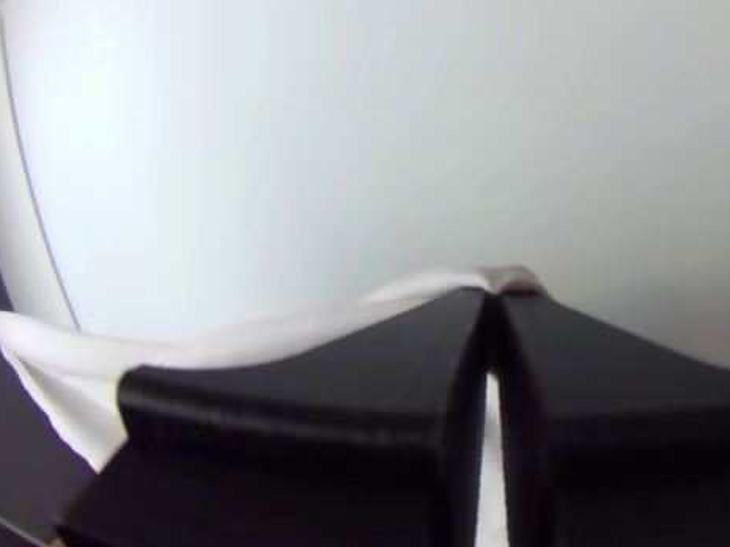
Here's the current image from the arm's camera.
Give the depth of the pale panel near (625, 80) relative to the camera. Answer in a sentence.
The pale panel near (625, 80) is at a depth of 15.0 inches.
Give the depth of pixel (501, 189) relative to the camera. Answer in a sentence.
Pixel (501, 189) is at a depth of 18.8 inches.
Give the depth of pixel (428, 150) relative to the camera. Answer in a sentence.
Pixel (428, 150) is at a depth of 19.6 inches.
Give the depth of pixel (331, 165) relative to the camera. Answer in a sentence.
Pixel (331, 165) is at a depth of 22.1 inches.
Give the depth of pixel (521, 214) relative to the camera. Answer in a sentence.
Pixel (521, 214) is at a depth of 18.8 inches.
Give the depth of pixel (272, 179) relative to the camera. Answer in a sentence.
Pixel (272, 179) is at a depth of 24.1 inches.
